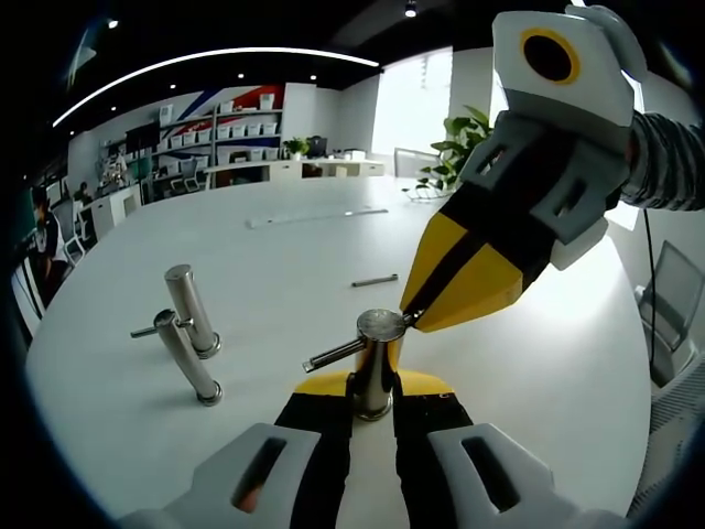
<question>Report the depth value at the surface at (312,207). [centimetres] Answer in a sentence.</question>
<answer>That's 48.7 centimeters.</answer>
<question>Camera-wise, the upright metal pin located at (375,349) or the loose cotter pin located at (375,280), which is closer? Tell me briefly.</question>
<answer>The upright metal pin, I think.</answer>
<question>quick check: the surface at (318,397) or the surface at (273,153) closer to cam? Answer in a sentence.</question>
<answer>The surface at (318,397) is closer.</answer>
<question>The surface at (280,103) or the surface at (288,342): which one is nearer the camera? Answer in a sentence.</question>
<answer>It's the surface at (288,342).</answer>
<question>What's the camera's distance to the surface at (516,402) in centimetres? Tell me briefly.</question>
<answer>Around 11.5 centimeters.</answer>
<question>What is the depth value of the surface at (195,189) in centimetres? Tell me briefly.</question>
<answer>Maybe 323.9 centimeters.</answer>
